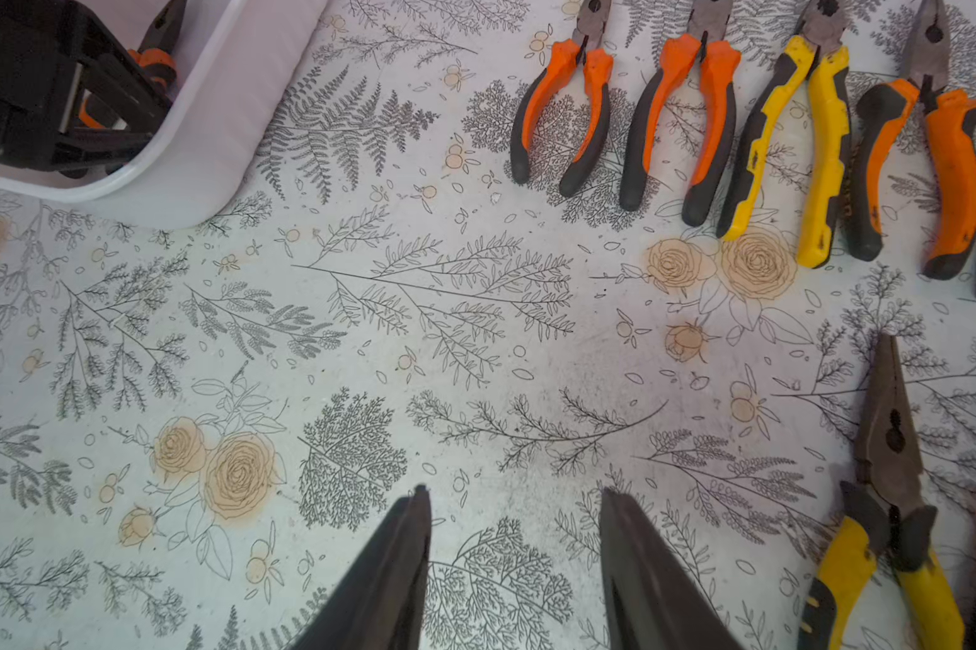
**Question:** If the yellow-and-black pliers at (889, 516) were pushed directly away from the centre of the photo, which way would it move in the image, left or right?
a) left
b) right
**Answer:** b

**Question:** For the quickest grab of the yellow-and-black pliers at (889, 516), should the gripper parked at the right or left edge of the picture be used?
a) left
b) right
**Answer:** b

